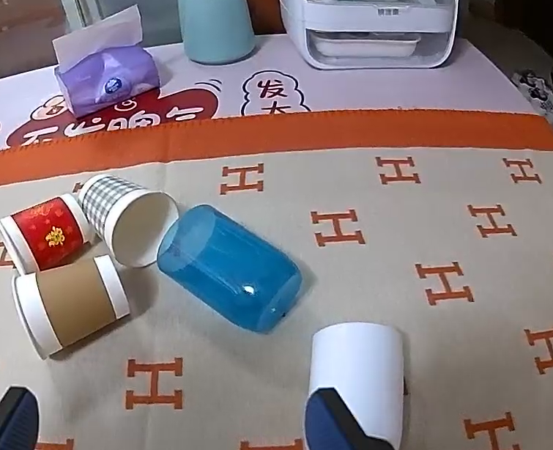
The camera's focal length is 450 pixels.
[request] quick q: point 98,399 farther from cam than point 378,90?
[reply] Nope
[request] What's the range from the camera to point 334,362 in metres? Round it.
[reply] 0.28 m
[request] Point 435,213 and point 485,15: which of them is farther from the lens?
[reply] Point 485,15
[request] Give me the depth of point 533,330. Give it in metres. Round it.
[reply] 0.35 m
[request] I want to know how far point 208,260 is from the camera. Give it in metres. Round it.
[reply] 0.33 m
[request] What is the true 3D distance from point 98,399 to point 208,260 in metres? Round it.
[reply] 0.14 m
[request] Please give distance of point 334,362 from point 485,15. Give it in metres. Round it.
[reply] 3.22 m
